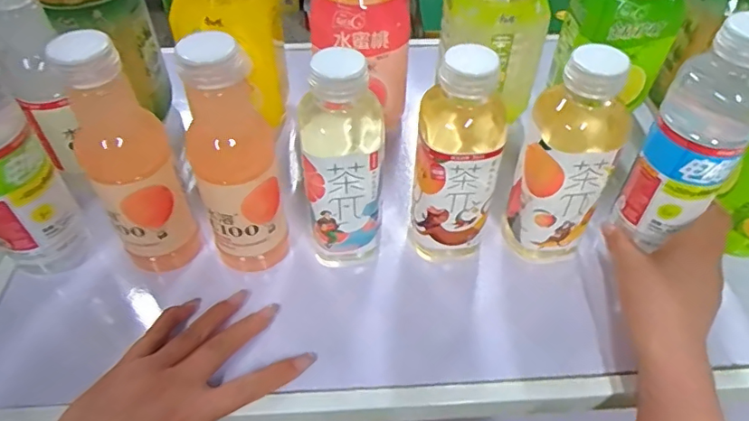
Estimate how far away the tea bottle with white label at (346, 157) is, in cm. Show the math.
Edges: (341, 46), (341, 265)
True size ≈ 17.3 cm
Size in the image = 265 − 46 = 219 px
Focal length ≈ 530 px
Distance = focal length × true size / size in the image = 530 × 17.3 / 219 = 41.9 cm
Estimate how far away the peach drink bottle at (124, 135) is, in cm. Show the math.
Edges: (81, 30), (165, 271)
True size ≈ 19.0 cm
Size in the image = √((165 − 81)² + (271 − 30)²) = 255 px
Distance = focal length × true size / size in the image = 530 × 19.0 / 255 = 39.5 cm
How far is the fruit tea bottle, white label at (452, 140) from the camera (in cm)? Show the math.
Edges: (470, 44), (450, 258)
True size ≈ 17.0 cm
Size in the image = √((470 − 450)² + (258 − 44)²) = 215 px
Distance = focal length × true size / size in the image = 530 × 17.0 / 215 = 41.9 cm
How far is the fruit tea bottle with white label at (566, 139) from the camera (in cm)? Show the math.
Edges: (614, 47), (519, 255)
True size ≈ 18.2 cm
Size in the image = √((614 − 519)² + (255 − 47)²) = 229 px
Distance = focal length × true size / size in the image = 530 × 18.2 / 229 = 42.1 cm
